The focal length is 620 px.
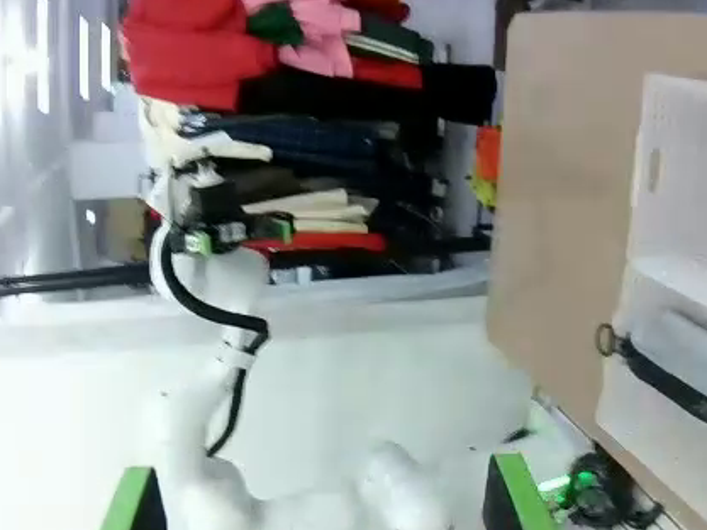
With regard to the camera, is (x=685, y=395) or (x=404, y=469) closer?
(x=685, y=395)

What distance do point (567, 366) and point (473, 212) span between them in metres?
2.084

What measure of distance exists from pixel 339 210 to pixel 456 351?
2.208 feet

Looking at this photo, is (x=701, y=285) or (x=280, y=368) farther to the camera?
(x=280, y=368)

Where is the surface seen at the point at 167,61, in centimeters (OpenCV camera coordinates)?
(-54.5, -61.0, 170.5)

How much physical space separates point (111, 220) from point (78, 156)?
767mm

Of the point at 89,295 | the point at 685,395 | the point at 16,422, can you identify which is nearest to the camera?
the point at 685,395

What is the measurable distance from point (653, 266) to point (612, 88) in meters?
0.262

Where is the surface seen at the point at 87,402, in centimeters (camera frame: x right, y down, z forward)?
(-88.0, 44.9, 187.2)

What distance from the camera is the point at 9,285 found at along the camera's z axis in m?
1.981

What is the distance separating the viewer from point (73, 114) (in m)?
5.665

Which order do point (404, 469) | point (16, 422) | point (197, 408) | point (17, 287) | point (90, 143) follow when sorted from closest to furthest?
1. point (197, 408)
2. point (404, 469)
3. point (16, 422)
4. point (17, 287)
5. point (90, 143)

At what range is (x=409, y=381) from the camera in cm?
220.1

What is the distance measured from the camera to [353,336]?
2080 millimetres

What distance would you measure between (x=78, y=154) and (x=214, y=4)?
15.941ft

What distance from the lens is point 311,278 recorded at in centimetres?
261.8

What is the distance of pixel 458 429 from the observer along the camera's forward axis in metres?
2.327

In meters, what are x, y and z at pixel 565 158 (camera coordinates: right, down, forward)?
(0.315, -0.160, 0.872)

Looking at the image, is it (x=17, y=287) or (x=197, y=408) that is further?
(x=17, y=287)

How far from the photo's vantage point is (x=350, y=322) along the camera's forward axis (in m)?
2.162

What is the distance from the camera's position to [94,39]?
5.795 m

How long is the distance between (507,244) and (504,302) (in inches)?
4.06

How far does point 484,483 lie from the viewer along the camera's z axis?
1041mm
